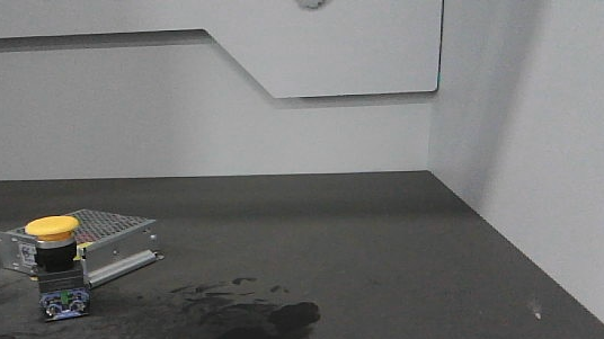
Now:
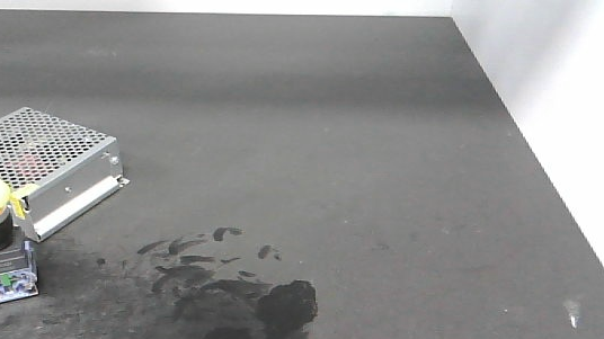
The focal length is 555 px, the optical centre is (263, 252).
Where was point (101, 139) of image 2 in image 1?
[144, 220]
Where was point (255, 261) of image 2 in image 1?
[267, 294]
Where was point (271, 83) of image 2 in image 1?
[279, 207]
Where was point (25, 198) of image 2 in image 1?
[84, 249]
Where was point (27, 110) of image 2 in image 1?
[85, 210]
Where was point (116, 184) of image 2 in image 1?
[153, 256]
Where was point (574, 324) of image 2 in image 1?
[538, 317]
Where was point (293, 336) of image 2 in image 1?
[300, 330]
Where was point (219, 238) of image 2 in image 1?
[237, 283]
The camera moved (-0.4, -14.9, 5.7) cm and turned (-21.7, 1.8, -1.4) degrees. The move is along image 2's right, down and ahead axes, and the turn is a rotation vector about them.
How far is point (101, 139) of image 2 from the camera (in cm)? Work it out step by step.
Same point in image 1: (144, 220)
Lens distortion: small
Without the rotation = (144, 220) rotated by (21.7, -1.8, 1.4) degrees = (116, -12)
Disparity in y = -12 − 139 = -151 px
Pixels from centre = -12 − 252 = -264 px
Depth = (focal length × move down − pixels from centre × move ahead) / disparity = (555 × (-14.9) − (-264) × 5.7) / (-151) = (-8269.5 − (-1504.8)) / (-151) = -6764.7 / (-151) = 44.8 cm
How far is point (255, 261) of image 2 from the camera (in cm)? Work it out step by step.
Same point in image 1: (267, 294)
Lens distortion: small
Without the rotation = (267, 294) rotated by (21.7, -1.8, 1.4) degrees = (251, 78)
Disparity in y = 78 − 261 = -183 px
Pixels from centre = 78 − 252 = -174 px
Depth = (focal length × move down − pixels from centre × move ahead) / disparity = (555 × (-14.9) − (-174) × 5.7) / (-183) = (-8269.5 − (-991.8)) / (-183) = -7277.7 / (-183) = 39.8 cm
